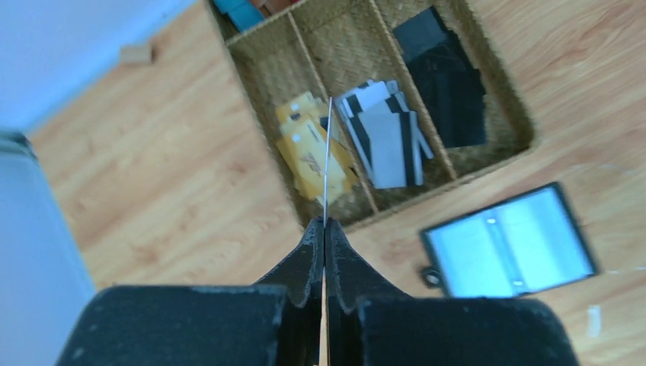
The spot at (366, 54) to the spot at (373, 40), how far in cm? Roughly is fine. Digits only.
2
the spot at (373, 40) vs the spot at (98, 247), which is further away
spot at (98, 247)
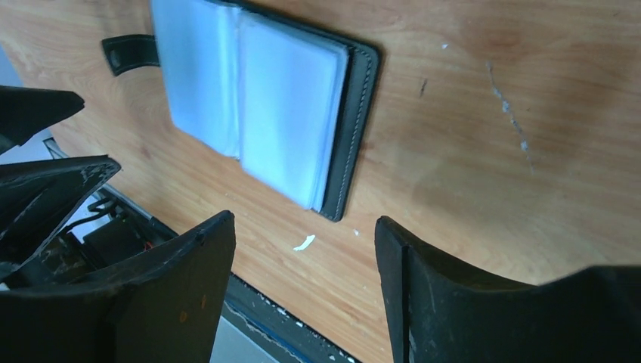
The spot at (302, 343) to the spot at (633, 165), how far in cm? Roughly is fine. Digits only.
31
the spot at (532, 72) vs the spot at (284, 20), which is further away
spot at (284, 20)
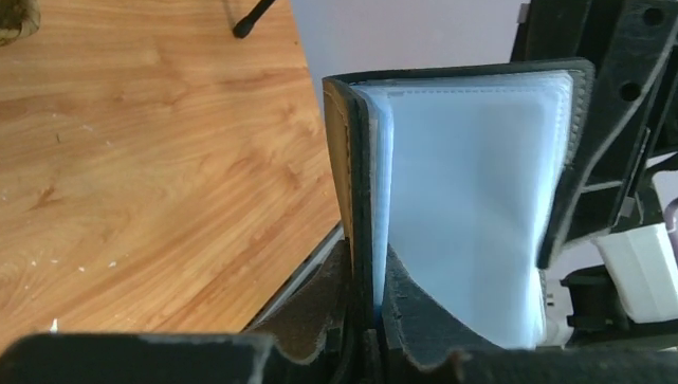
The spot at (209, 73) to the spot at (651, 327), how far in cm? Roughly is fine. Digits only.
54
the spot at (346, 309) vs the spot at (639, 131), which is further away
spot at (639, 131)
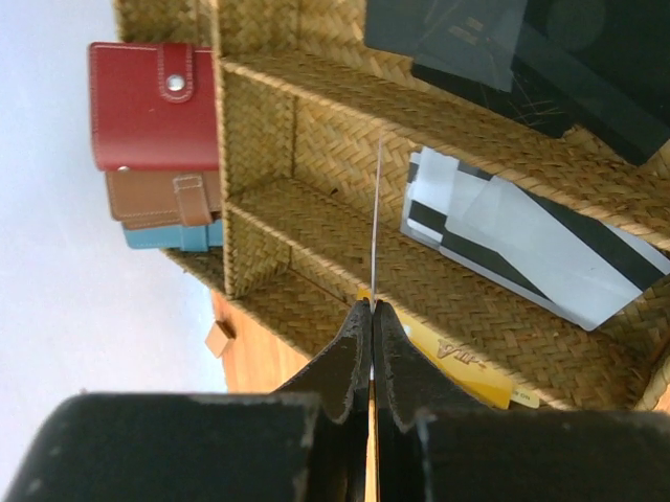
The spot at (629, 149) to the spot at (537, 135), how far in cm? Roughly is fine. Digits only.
4
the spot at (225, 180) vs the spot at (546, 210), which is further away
spot at (225, 180)
